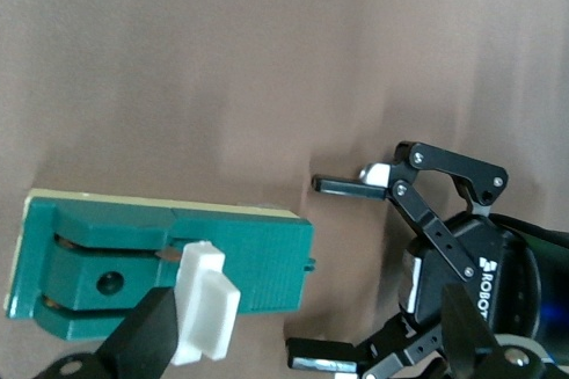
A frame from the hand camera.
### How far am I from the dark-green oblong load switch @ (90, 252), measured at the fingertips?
7.9cm

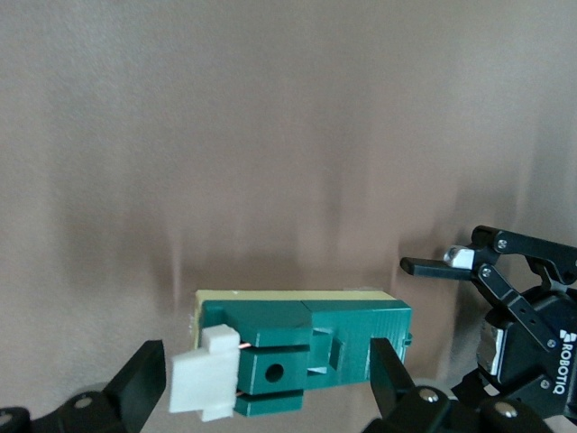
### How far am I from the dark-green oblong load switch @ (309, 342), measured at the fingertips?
2.1cm

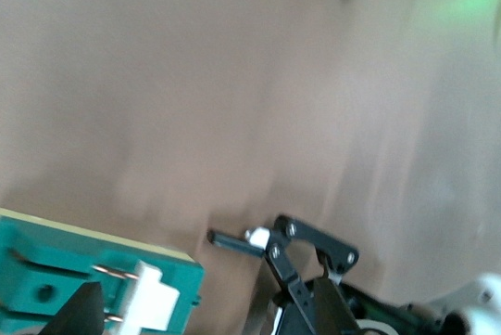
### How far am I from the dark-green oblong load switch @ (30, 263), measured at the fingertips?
8.2cm

